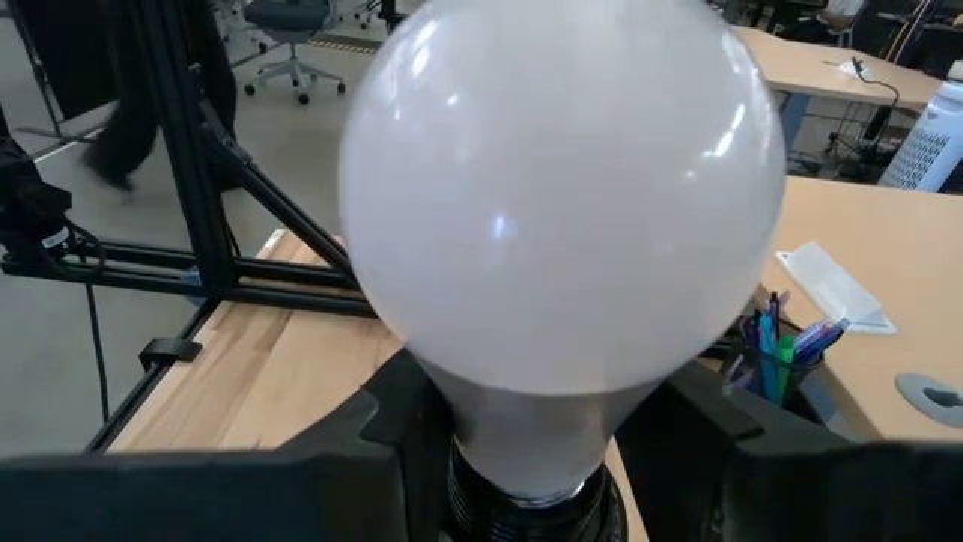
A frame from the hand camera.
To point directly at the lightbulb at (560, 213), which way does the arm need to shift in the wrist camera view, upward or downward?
Head up to aim at the lightbulb at (560, 213).
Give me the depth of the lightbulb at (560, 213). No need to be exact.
51 mm, roughly.
